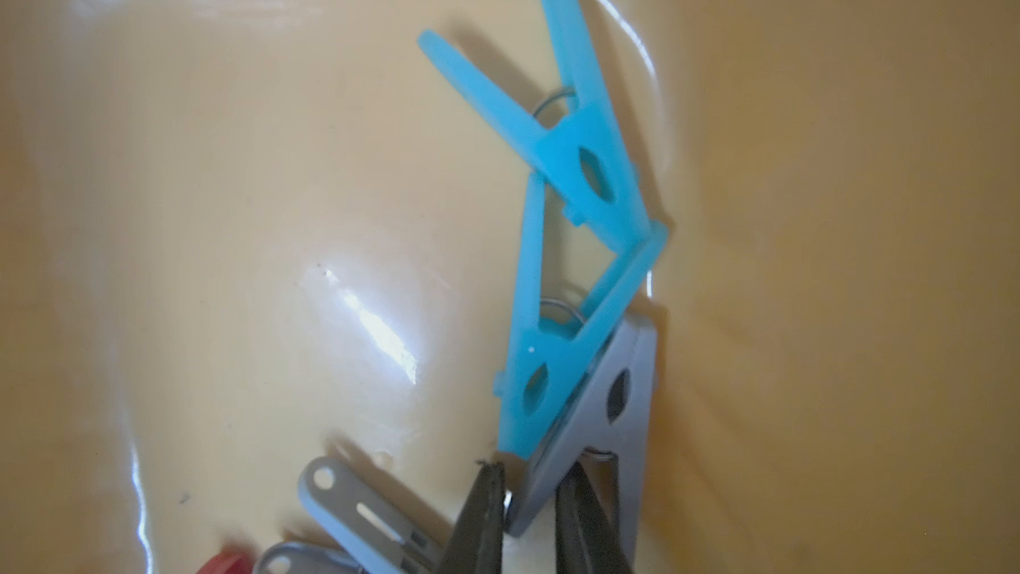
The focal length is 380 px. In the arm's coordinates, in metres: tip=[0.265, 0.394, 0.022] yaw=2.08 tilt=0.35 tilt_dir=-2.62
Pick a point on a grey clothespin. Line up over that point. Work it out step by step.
Grey clothespin: at (615, 400)
Where the gripper would land: (531, 479)
Error right in the image ≈ 0.019 m
Error up in the image ≈ 0.022 m
Image right, in the arm's axes = (cos(yaw), sin(yaw)) = (cos(2.08), sin(2.08)) = (-0.487, 0.873)
Image up, in the arm's axes = (-sin(yaw), cos(yaw)) = (-0.873, -0.487)
Move = error right × image right + error up × image up = 0.019 × (-0.487, 0.873) + 0.022 × (-0.873, -0.487) = (-0.028, 0.006) m
Target = tip + move = (0.265, 0.394) + (-0.028, 0.006) = (0.237, 0.400) m
Length of the move = √((-0.028)² + 0.006²) = 0.029 m
Lined up already (within 0.02 m)? 0.029 ≥ 0.02, so no
